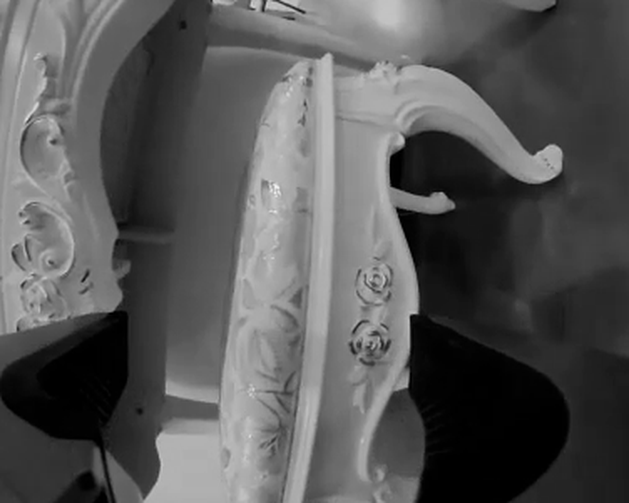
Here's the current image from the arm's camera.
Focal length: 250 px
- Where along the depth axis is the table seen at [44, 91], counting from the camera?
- 80 millimetres.
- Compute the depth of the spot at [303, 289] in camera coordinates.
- 149 millimetres.
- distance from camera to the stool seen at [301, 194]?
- 150 millimetres.
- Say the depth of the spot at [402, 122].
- 167 millimetres.
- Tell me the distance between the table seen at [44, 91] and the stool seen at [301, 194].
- 183 millimetres.
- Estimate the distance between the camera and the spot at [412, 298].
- 173 millimetres.
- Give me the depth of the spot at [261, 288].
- 151 millimetres.
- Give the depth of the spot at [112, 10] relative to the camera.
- 77 millimetres.
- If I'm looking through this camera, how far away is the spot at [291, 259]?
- 149 millimetres.
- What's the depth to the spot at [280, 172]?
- 151 millimetres.
